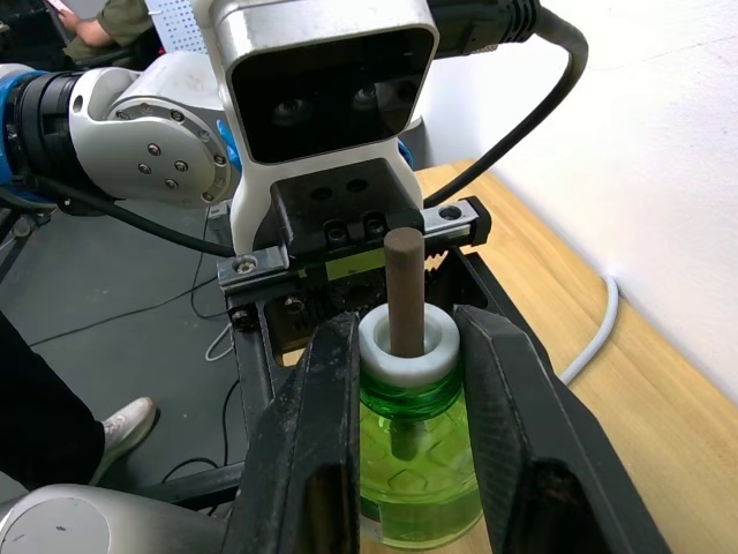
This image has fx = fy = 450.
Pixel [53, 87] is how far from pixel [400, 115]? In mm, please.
166

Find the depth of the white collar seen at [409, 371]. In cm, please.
8.6

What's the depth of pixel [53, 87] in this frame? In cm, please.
18.7

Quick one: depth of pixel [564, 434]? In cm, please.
6.1

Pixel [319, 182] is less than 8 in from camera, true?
Yes.

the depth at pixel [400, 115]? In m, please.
0.113

